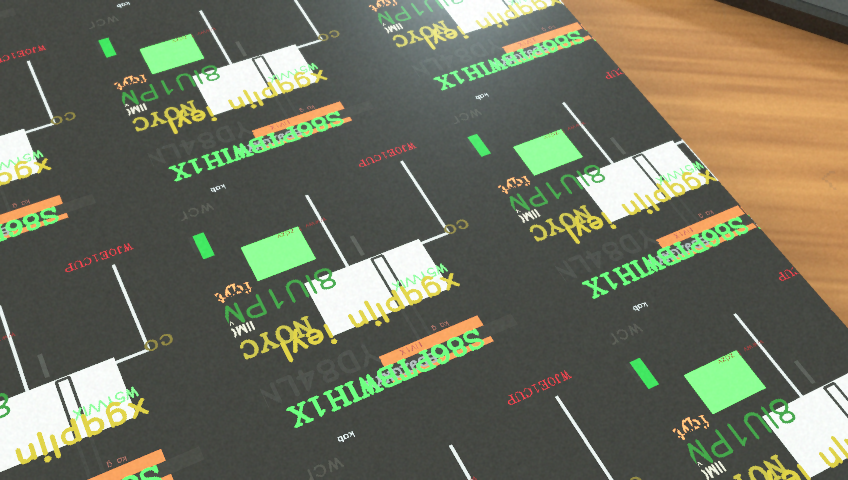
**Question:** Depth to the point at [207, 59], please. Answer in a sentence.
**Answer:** The range from the camera to the point at [207, 59] is 24 cm.

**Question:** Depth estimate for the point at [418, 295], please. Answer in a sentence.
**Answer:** The range from the camera to the point at [418, 295] is 20 cm.

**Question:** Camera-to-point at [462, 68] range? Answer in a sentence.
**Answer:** Measured from the camera, the point at [462, 68] is 24 cm away.

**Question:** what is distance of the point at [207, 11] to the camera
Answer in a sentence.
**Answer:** The camera sees the point at [207, 11] at a depth of 25 cm.

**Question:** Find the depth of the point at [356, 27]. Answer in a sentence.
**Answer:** The point at [356, 27] is at a depth of 25 cm.

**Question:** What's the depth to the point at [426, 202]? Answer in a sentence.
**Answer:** The distance between the lens and the point at [426, 202] is 21 cm.

